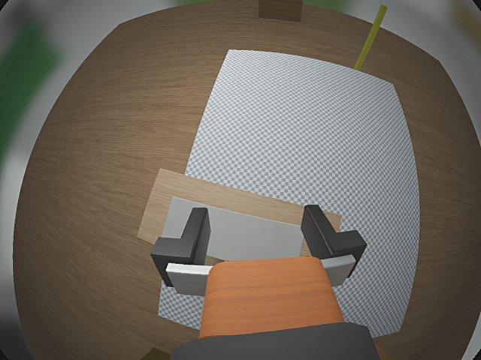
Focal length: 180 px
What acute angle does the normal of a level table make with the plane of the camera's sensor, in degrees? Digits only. 73
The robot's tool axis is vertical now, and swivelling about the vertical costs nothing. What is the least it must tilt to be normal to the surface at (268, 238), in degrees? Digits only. 0
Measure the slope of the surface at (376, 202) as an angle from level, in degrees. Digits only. 0
